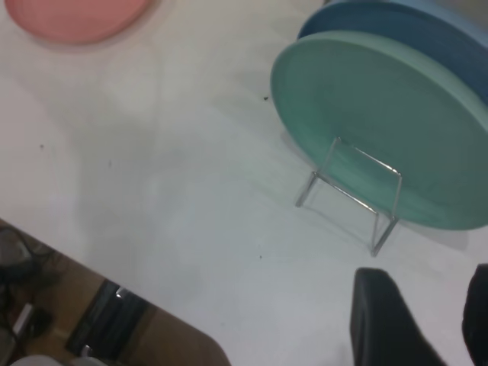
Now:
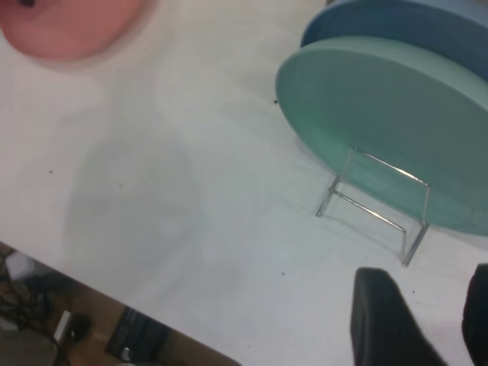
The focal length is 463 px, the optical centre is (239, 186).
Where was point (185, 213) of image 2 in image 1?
[171, 194]
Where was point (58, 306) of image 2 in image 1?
[19, 300]
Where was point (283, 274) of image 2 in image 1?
[260, 256]
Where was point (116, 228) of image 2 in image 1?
[102, 203]
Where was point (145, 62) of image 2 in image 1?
[144, 50]
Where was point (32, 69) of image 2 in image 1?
[32, 47]
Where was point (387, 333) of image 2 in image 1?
on the gripper
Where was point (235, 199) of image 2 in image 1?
[221, 184]
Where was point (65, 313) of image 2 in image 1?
[27, 305]
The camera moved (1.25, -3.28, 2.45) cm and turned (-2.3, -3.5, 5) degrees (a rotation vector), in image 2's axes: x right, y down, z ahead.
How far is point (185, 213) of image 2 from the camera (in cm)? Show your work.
Same point in image 1: (171, 194)
Lens distortion: small
With the camera's turn undone = (171, 194) rotated by (2.3, 3.5, -5) degrees = (200, 180)
Disparity in y = 180 − 213 = -33 px
Pixels from centre = 180 − 186 = -6 px
Depth = (focal length × move down − pixels from centre × move ahead) / disparity = (463 × (-3.28) − (-6) × 2.45) / (-33) = (-1518.64 − (-14.7)) / (-33) = -1503.94 / (-33) = 45.6 cm
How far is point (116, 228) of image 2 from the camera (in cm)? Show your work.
Same point in image 1: (102, 203)
Lens distortion: small
With the camera's turn undone = (102, 203) rotated by (2.3, 3.5, -5) degrees = (134, 195)
Disparity in y = 195 − 228 = -33 px
Pixels from centre = 195 − 186 = 9 px
Depth = (focal length × move down − pixels from centre × move ahead) / disparity = (463 × (-3.28) − 9 × 2.45) / (-33) = (-1518.64 − 22.05) / (-33) = -1540.69 / (-33) = 46.7 cm
